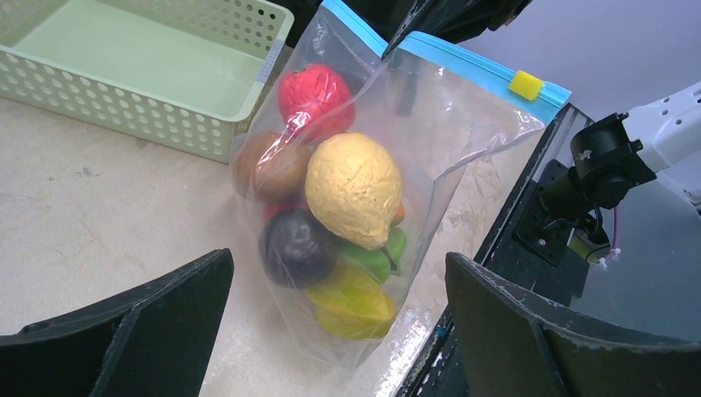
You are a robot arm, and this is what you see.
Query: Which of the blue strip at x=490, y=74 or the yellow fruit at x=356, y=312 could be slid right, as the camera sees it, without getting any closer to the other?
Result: the blue strip
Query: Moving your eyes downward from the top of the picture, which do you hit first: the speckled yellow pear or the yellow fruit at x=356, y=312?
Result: the speckled yellow pear
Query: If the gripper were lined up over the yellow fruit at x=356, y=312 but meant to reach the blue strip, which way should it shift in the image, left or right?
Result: right
